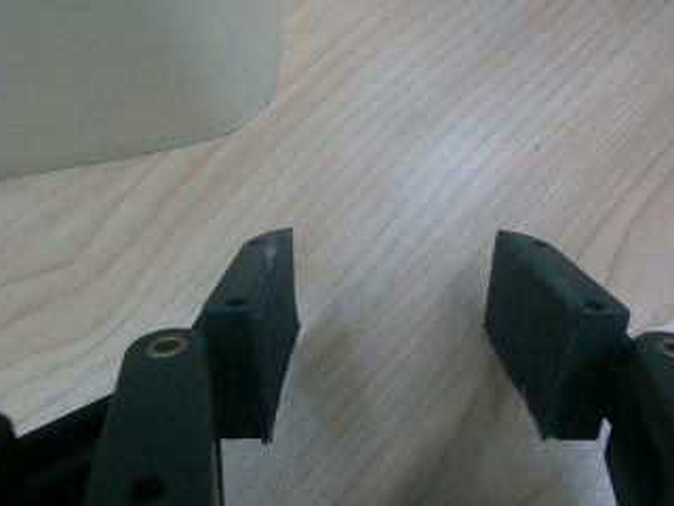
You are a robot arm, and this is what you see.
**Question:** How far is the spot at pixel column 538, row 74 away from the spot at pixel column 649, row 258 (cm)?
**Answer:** Roughly 7 centimeters in a straight line.

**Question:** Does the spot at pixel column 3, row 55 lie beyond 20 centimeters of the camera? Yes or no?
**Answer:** No

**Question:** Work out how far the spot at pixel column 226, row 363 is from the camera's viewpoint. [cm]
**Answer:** It's roughly 7 centimeters from the lens.

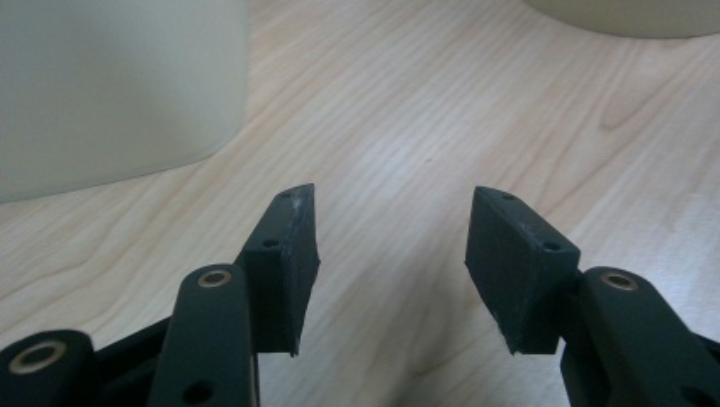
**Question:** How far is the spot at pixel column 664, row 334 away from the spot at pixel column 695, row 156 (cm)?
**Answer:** Roughly 12 centimeters in a straight line.

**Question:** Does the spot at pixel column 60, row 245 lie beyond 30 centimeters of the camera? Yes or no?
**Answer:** No

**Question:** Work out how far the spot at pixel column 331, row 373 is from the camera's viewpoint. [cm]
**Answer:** It's roughly 11 centimeters from the lens.

